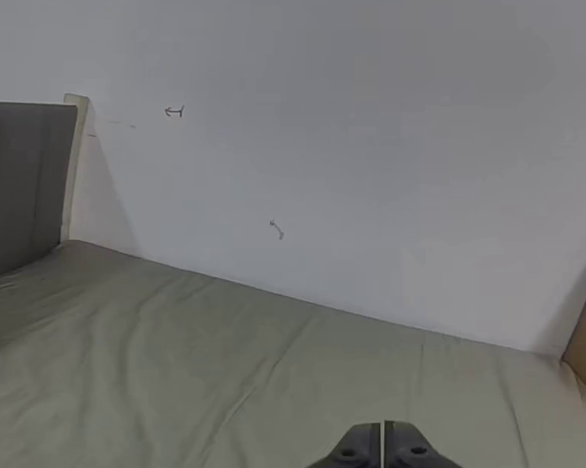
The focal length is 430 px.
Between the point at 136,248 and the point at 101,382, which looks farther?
the point at 136,248

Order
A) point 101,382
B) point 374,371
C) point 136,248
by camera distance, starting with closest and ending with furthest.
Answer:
point 101,382, point 374,371, point 136,248

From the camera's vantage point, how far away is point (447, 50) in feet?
3.161

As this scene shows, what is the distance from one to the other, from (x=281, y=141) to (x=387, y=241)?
369 mm

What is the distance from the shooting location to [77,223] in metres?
1.147

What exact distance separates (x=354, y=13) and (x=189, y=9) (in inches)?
16.32

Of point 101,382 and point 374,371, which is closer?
point 101,382

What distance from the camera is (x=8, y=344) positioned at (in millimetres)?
614

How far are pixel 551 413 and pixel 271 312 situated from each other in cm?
68.4

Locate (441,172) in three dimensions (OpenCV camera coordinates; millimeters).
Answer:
(370, -159, 1033)

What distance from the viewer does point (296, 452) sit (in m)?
0.558

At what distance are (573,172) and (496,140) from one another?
25.2cm

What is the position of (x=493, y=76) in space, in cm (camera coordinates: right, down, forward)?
(49.4, -41.1, 96.4)

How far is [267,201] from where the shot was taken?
1.088m

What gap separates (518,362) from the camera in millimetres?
1012

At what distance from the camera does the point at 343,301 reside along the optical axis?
3.694ft

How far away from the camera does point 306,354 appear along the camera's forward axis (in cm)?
85.0

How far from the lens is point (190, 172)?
1090mm

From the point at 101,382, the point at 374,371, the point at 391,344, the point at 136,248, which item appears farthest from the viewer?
the point at 136,248

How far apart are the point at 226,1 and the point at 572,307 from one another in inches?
50.85

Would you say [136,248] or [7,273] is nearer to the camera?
[7,273]

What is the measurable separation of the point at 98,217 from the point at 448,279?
38.12 inches

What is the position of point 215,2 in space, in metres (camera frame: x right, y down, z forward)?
(-0.215, -0.578, 0.989)
